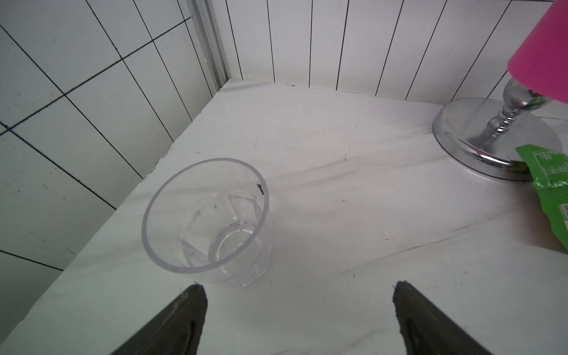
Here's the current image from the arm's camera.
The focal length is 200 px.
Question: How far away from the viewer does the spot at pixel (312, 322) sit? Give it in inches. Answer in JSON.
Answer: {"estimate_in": 6.5}

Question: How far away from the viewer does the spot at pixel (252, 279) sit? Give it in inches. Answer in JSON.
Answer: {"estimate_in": 7.3}

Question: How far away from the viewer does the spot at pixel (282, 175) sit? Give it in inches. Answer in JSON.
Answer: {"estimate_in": 10.2}

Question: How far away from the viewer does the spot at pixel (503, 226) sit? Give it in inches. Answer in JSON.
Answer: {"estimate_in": 8.4}

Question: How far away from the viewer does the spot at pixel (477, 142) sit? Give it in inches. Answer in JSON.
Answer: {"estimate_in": 10.3}

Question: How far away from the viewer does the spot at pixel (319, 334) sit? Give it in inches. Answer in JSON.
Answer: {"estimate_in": 6.4}

